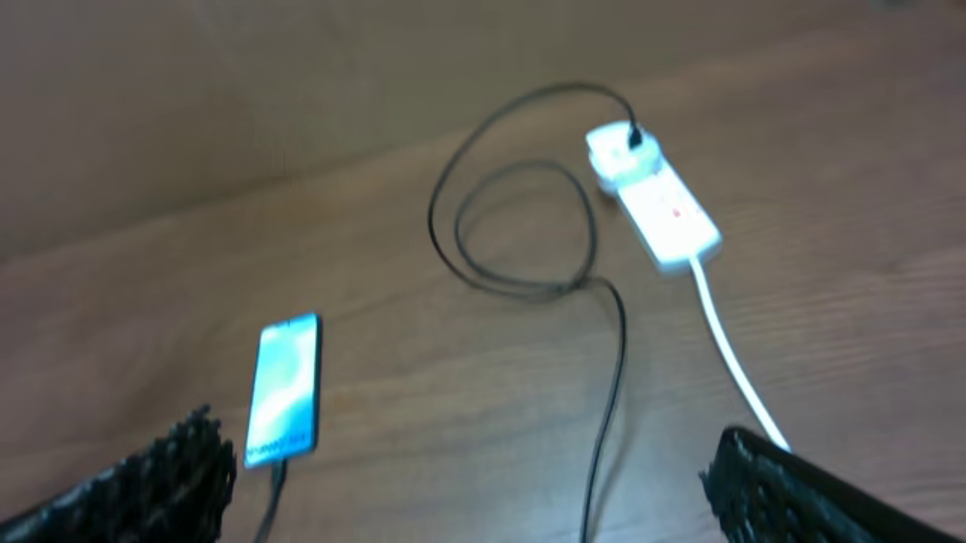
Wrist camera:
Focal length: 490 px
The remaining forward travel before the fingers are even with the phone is 0.305 m.
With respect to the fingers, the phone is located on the left.
